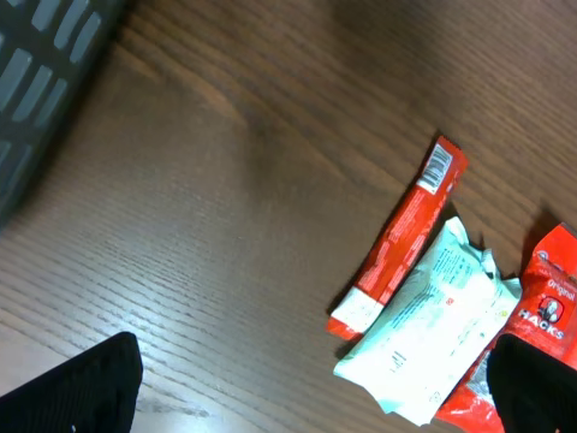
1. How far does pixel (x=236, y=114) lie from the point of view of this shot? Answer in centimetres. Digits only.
25.6
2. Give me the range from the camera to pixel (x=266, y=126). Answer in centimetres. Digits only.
25.9
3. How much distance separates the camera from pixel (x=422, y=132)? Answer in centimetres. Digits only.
27.3
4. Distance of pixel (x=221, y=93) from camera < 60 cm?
yes
